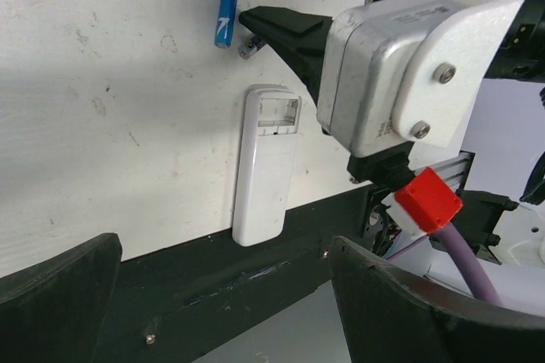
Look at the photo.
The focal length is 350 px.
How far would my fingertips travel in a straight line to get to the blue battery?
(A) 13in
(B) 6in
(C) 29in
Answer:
B
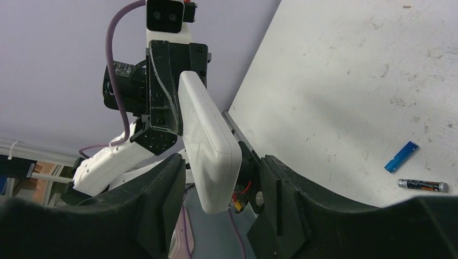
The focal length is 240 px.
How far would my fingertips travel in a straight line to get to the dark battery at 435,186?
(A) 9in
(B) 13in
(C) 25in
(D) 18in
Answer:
A
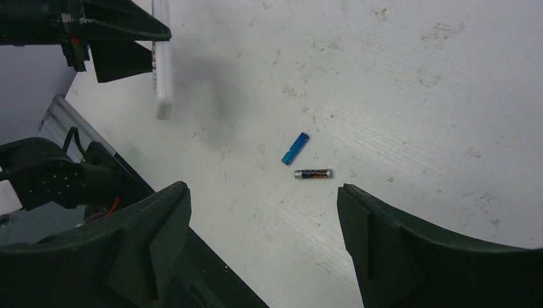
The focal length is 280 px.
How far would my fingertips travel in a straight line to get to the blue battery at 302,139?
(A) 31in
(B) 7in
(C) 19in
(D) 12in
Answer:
B
